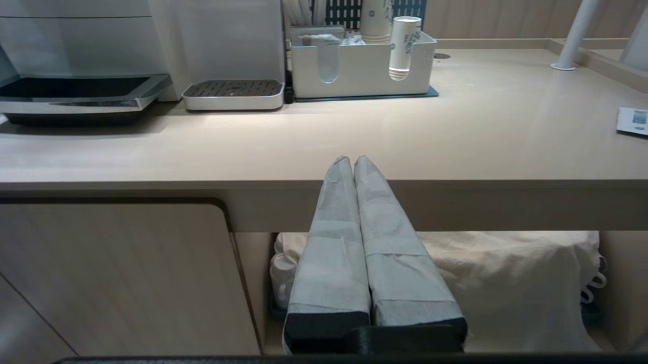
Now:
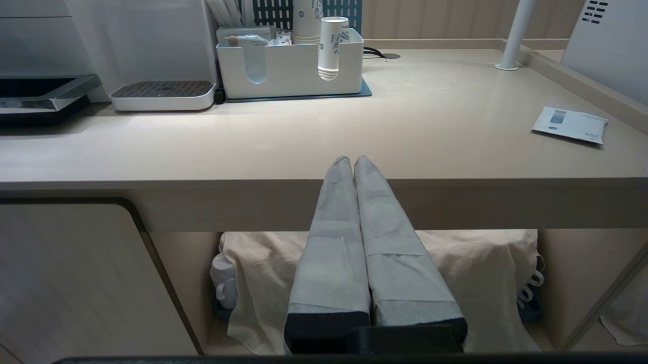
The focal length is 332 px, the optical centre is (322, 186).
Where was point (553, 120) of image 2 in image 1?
[635, 120]
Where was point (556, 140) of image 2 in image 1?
[642, 141]
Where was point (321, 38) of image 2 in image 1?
[392, 38]
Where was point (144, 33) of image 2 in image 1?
[216, 32]
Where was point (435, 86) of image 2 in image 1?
[498, 86]
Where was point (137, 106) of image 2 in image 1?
[211, 105]
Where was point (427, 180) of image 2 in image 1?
[528, 180]
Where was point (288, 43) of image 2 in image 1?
[361, 43]
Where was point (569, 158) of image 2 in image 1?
out of view
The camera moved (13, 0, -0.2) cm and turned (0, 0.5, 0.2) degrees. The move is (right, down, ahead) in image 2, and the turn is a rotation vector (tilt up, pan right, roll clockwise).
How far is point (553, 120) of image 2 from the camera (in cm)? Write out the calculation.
Same point in image 1: (635, 120)
Lens distortion: small
Corrected for the turn = (635, 120) rotated by (0, -0.5, -0.2) degrees = (629, 119)
Shift in x = 629 - 553 = 76 px
Pixels from centre = 629 - 322 = 307 px
Depth = (focal length × move right - pixels from centre × move ahead) / shift = (332 × 13 - 307 × (-0.2)) / 76 = (4316 - (-61.4)) / 76 = 4377.4 / 76 = 57.6 cm
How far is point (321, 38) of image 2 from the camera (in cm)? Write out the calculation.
Same point in image 1: (392, 38)
Lens distortion: small
Corrected for the turn = (392, 38) rotated by (0, -0.5, -0.2) degrees = (388, 38)
Shift in x = 388 - 321 = 67 px
Pixels from centre = 388 - 322 = 66 px
Depth = (focal length × move right - pixels from centre × move ahead) / shift = (332 × 13 - 66 × (-0.2)) / 67 = (4316 - (-13.2)) / 67 = 4329.2 / 67 = 64.6 cm
